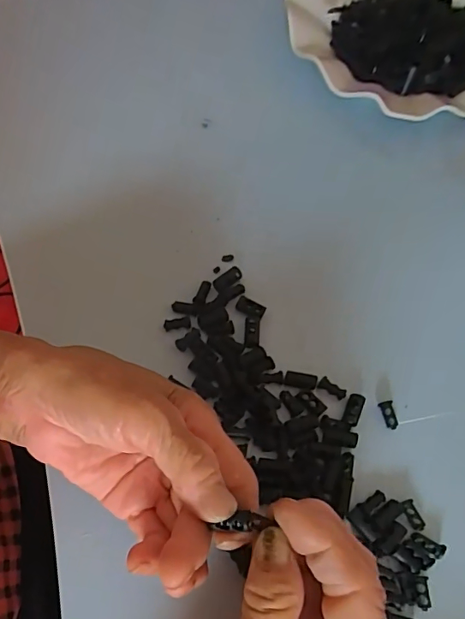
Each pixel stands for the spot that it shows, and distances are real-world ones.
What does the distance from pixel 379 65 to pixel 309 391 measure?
252 mm

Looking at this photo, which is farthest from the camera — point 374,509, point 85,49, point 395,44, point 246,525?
point 85,49

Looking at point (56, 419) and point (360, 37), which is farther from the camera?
point (360, 37)

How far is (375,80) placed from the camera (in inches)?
15.95

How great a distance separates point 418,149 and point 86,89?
0.288 m

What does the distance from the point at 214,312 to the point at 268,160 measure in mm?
188

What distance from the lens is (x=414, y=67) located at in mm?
400

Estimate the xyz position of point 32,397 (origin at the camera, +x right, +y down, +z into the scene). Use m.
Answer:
(-0.091, 0.041, 0.205)

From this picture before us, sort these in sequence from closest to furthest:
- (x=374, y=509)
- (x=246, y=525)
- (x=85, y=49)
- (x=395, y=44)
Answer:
(x=246, y=525)
(x=374, y=509)
(x=395, y=44)
(x=85, y=49)

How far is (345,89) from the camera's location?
1.275 ft

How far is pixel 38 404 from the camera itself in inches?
8.05

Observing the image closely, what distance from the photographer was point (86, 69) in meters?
0.459

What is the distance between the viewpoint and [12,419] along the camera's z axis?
21.2 cm

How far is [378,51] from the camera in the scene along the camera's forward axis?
40.8cm

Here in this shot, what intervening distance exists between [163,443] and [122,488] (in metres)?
0.046

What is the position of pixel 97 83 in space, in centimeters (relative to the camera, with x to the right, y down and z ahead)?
(-12.6, -19.5, 46.9)

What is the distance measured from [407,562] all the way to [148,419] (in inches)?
6.45

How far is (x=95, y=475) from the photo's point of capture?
0.216 m

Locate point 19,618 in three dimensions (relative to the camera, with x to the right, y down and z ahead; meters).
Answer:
(-0.164, 0.238, 0.320)

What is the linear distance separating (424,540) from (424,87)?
0.311 metres

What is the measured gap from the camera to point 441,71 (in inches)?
15.76

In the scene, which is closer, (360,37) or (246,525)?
(246,525)
